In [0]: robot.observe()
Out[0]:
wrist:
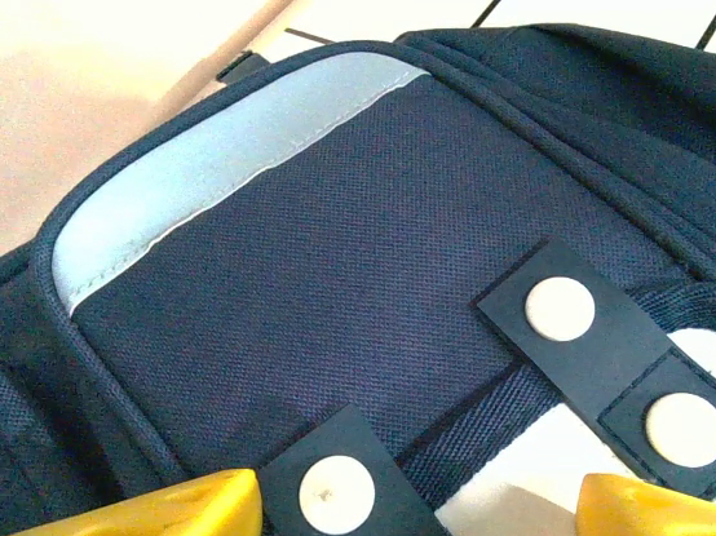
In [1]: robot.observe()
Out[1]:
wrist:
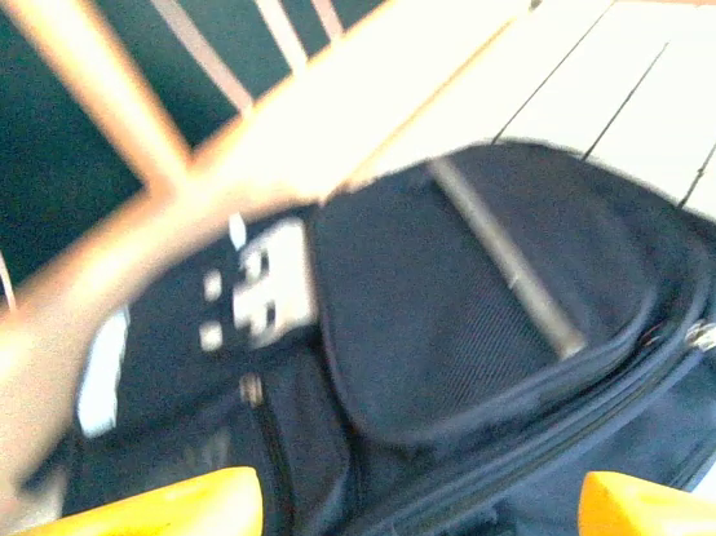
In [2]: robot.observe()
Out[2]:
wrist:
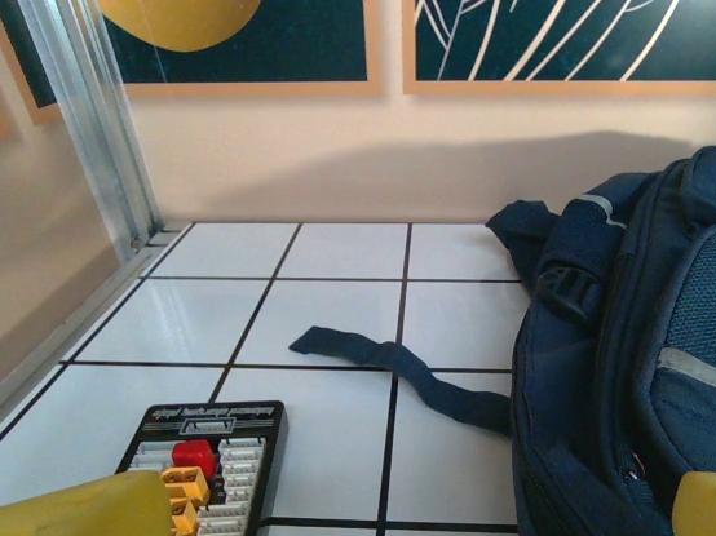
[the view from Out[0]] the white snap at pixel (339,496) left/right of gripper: left
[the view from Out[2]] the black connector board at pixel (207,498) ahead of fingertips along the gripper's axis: 83 mm
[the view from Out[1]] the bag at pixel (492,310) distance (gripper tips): 163 mm
